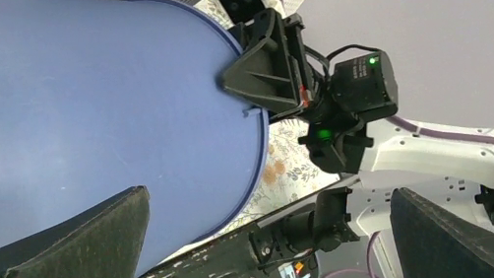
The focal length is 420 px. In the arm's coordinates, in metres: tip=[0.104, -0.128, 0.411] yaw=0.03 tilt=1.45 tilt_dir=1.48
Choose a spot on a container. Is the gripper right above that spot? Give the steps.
Container: at (43, 102)
Going straight down, the gripper lands at: (115, 256)
Offset right in the image ≈ -0.056 m
Offset up in the image ≈ 0.066 m
Image right, in the arm's axes = (cos(yaw), sin(yaw)) = (cos(0.03), sin(0.03)) = (1.000, 0.030)
Image up, in the arm's axes = (-sin(yaw), cos(yaw)) = (-0.030, 1.000)
Move = offset right * image right + offset up * image up = -0.056 * (1.000, 0.030) + 0.066 * (-0.030, 1.000) = (-0.058, 0.064) m
Goal = tip + move = (0.104, -0.128) + (-0.058, 0.064) = (0.046, -0.064) m
Distance to move = sqrt((-0.058)^2 + 0.064^2) = 0.086 m
Lined up (within 0.02 m)? 0.086 >= 0.02, so no
